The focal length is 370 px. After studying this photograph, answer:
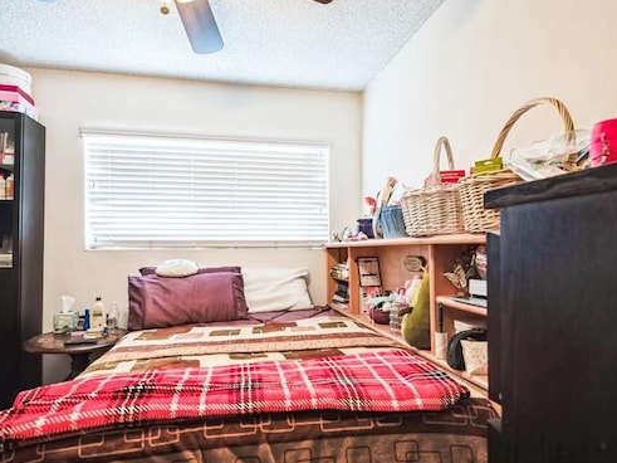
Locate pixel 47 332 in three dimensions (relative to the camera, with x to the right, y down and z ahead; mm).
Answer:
(-1698, 658, 2304)

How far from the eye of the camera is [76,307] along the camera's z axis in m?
2.39

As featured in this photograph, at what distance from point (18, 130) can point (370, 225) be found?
2.15 meters

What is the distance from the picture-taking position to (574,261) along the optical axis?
16.5 inches

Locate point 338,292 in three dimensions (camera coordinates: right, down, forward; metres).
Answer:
(0.21, 0.43, 2.64)

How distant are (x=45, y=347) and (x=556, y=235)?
2338 mm

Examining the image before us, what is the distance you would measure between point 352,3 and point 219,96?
1.20m

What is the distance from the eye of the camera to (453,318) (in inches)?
57.1

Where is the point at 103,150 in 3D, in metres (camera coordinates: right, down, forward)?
(-1.41, -0.56, 2.49)

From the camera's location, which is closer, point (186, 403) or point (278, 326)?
point (186, 403)

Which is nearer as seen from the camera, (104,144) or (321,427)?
(321,427)

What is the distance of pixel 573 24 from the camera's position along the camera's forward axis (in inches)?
48.9

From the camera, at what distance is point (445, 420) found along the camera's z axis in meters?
1.03

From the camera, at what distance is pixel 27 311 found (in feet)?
7.07

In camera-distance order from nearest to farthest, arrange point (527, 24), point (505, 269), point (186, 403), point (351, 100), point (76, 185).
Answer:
1. point (505, 269)
2. point (186, 403)
3. point (527, 24)
4. point (76, 185)
5. point (351, 100)

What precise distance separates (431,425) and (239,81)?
2.44 metres

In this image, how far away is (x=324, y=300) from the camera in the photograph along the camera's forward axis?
9.32 ft

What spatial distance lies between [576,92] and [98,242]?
2.65 metres

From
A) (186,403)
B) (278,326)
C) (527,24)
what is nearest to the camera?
(186,403)

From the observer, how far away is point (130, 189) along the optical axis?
99.2 inches

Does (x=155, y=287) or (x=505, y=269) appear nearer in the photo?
(x=505, y=269)

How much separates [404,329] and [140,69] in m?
2.32

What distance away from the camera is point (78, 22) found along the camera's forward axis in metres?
1.90
